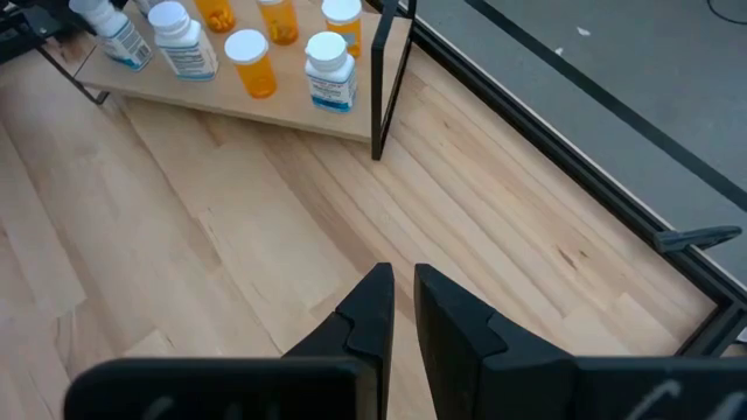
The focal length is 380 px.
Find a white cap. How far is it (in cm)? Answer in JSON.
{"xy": [248, 46], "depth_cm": 40.7}
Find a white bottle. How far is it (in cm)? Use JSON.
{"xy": [182, 42], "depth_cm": 41.7}
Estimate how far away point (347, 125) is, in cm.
44.4
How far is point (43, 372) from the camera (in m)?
0.385
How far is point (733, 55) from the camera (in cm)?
163.2
